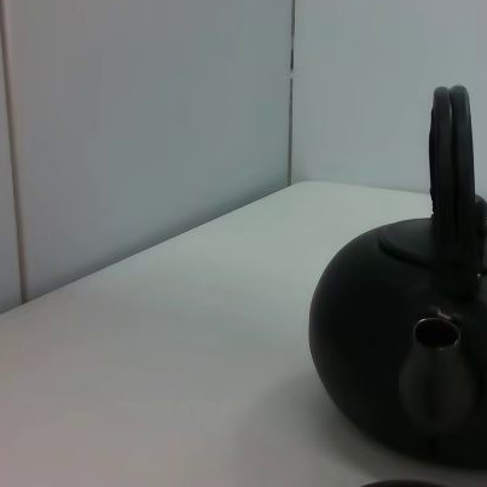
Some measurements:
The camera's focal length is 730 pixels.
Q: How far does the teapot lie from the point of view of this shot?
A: About 24.9 cm.
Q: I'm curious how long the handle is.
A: About 8.6 cm.
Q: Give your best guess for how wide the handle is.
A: About 1.8 cm.
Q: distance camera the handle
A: About 28.7 cm.
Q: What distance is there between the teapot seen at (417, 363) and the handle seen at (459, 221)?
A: About 6.5 cm.
